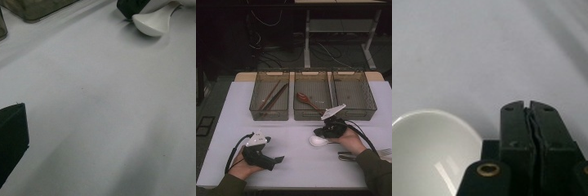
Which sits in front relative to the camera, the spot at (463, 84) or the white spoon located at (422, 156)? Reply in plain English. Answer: The closer one is the white spoon located at (422, 156).
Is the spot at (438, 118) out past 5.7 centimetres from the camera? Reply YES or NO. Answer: YES.
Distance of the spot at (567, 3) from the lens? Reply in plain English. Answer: Depth: 14.4 centimetres.
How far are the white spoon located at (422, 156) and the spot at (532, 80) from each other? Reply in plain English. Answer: About 5.8 centimetres apart.
